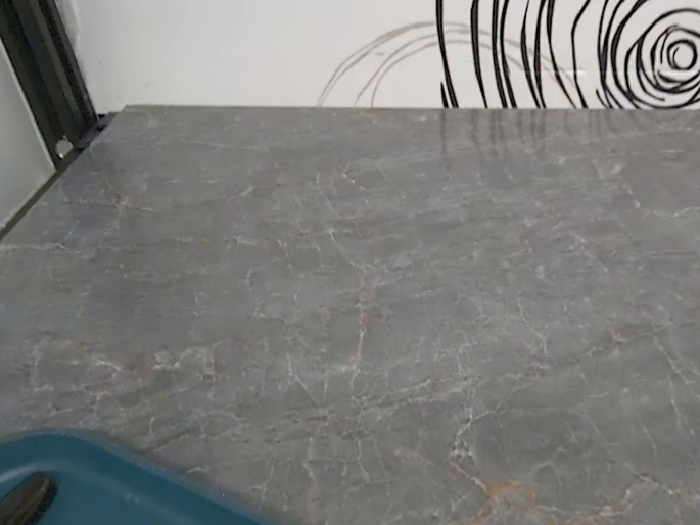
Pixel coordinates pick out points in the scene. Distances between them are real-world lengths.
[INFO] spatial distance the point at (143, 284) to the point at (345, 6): 24 centimeters
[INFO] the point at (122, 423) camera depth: 27 centimeters
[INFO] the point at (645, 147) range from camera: 39 centimeters
